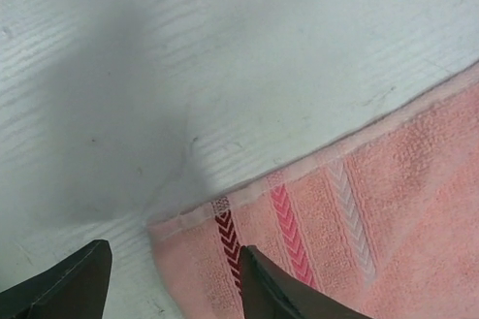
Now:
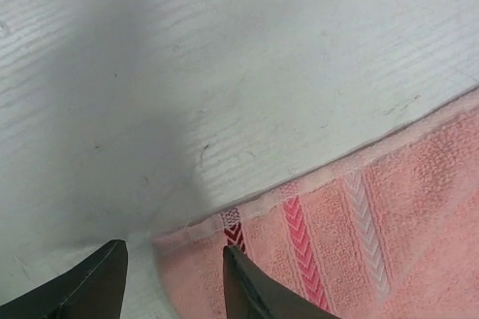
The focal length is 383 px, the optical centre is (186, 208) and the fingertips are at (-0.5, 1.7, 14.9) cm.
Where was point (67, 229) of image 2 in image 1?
[67, 219]
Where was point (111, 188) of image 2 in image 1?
[108, 179]
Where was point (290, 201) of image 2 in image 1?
[277, 189]
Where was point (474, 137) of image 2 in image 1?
[448, 124]
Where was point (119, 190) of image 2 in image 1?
[115, 181]
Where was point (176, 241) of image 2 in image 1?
[170, 228]
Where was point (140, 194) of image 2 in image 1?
[134, 184]
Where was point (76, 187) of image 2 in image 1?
[74, 179]
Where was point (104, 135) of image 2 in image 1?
[99, 129]
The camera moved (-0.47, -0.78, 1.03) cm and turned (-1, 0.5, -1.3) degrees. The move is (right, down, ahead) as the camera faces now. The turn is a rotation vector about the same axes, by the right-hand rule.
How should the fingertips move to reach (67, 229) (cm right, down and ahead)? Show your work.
Match in image 1: (67, 219)
Lens distortion: small
With the camera's turn undone = (67, 219) rotated by (1, -0.5, 1.3) degrees = (63, 210)
Disparity in y = 210 - 229 = -19 px
Pixels from centre = 210 - 208 = 2 px
Depth = (focal length * move down - pixels from centre * move ahead) / disparity = (383 * (-0.78) - 2 * 1.03) / (-19) = (-298.74 - 2.06) / (-19) = -300.8 / (-19) = 15.8 cm
Right of the camera = (x - centre x) * depth / focal length = (67 - 186) * 15.8 / 383 = -4.9 cm
Down from the camera = (y - centre y) * depth / focal length = (229 - 208) * 15.8 / 383 = 0.9 cm
From the fingertips = (right, down, depth) - fingertips = (-4.9, 0.9, 15.8) - (-0.5, 1.7, 14.9) = (-4.4, -0.8, 0.9) cm
If I closed now, would that point be between the fingertips? maybe
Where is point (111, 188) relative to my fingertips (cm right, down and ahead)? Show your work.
Match in image 1: (108, 179)
Lens distortion: small
With the camera's turn undone = (108, 179) rotated by (1, -0.5, 1.3) degrees = (105, 170)
Disparity in y = 170 - 188 = -18 px
Pixels from centre = 170 - 208 = -38 px
Depth = (focal length * move down - pixels from centre * move ahead) / disparity = (383 * (-0.78) - (-38) * 1.03) / (-18) = (-298.74 - (-39.14)) / (-18) = -259.6 / (-18) = 14.4 cm
Right of the camera = (x - centre x) * depth / focal length = (111 - 186) * 14.4 / 383 = -2.8 cm
Down from the camera = (y - centre y) * depth / focal length = (188 - 208) * 14.4 / 383 = -0.8 cm
From the fingertips = (right, down, depth) - fingertips = (-2.8, -0.8, 14.4) - (-0.5, 1.7, 14.9) = (-2.3, -2.5, -0.5) cm
If I closed now, would that point be between the fingertips? no
